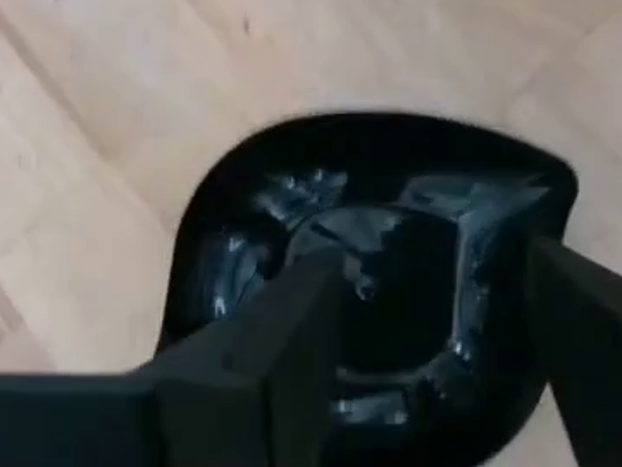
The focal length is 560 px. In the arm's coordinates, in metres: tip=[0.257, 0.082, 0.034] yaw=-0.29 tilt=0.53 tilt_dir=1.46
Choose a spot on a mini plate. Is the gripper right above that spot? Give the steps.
Mini plate: at (371, 285)
Spot straight below the gripper: (431, 258)
Error right in the picture: about -0.015 m
Error up in the picture: about -0.006 m
Picture right, in the arm's axes = (cos(yaw), sin(yaw)) = (cos(-0.29), sin(-0.29)) = (0.958, -0.286)
Picture up, in the arm's axes = (-sin(yaw), cos(yaw)) = (0.286, 0.958)
Move = error right * picture right + error up * picture up = -0.015 * (0.958, -0.286) + (-0.006) * (0.286, 0.958) = (-0.016, -0.001) m
Target = tip + move = (0.257, 0.082) + (-0.016, -0.001) = (0.241, 0.081) m
Distance to move = sqrt((-0.016)^2 + (-0.001)^2) = 0.016 m
Lined up (within 0.02 m)? 0.016 < 0.02, so yes
